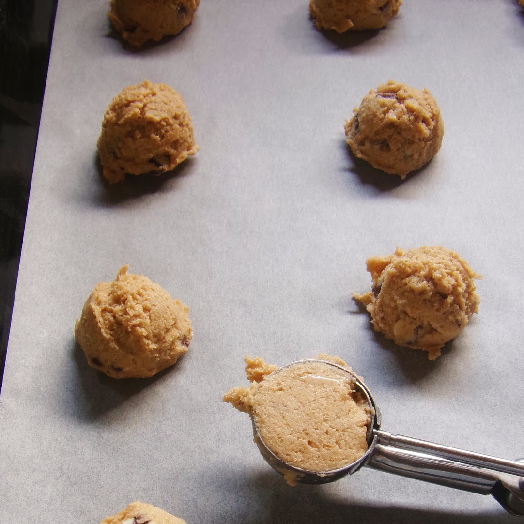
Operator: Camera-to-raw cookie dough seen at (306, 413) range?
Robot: 301 mm.
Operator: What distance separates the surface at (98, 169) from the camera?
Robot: 381 mm.
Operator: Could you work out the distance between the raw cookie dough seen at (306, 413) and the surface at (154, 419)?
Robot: 60 mm.
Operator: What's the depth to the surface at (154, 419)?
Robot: 334 mm.
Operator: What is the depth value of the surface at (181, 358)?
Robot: 346 mm.
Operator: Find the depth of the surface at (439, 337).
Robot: 343 mm.
